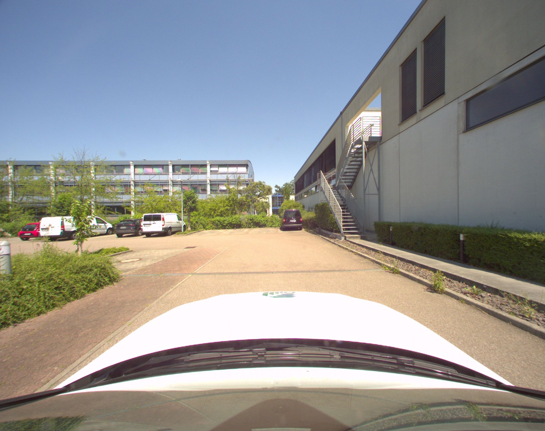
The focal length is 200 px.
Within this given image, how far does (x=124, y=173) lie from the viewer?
106 ft

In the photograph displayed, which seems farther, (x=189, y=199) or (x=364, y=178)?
(x=189, y=199)

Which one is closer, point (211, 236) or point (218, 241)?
point (218, 241)

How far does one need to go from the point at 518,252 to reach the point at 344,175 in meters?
10.4

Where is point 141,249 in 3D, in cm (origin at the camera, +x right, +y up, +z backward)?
(-723, -185, -1092)

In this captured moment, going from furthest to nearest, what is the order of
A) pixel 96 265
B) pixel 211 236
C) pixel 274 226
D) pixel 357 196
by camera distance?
pixel 274 226
pixel 211 236
pixel 357 196
pixel 96 265

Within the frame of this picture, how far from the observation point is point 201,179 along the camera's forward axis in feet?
108

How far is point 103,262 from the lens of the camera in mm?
4748

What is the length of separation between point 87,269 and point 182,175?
102ft

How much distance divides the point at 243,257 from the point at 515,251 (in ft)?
22.5

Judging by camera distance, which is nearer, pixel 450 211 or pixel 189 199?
pixel 450 211

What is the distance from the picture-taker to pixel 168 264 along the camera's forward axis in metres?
6.64

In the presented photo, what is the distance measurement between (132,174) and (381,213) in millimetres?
35741

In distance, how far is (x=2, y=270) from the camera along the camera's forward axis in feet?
11.4

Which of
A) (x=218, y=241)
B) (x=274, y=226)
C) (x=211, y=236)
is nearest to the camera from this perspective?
(x=218, y=241)

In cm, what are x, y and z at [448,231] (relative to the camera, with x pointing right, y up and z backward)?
(459, -46, -544)

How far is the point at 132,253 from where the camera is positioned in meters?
9.61

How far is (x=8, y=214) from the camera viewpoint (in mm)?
23094

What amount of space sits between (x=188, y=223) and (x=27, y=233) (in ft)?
41.4

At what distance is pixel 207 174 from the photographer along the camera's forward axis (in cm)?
3247

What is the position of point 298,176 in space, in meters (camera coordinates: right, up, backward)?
(4.44, 7.56, -41.18)

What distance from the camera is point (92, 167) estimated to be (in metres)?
27.8

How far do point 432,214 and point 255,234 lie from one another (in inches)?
440
